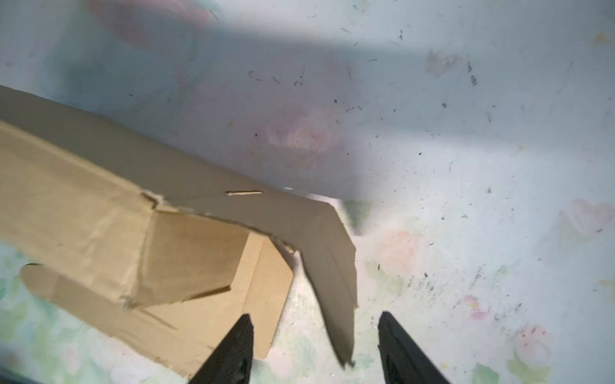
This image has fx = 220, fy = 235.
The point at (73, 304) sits 31.2 cm from the camera.
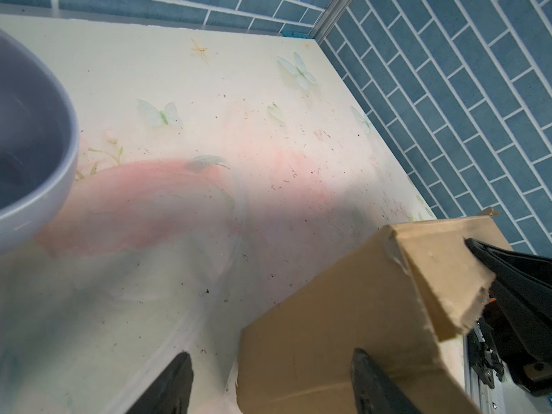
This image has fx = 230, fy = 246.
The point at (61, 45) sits 22.5 cm from the camera.
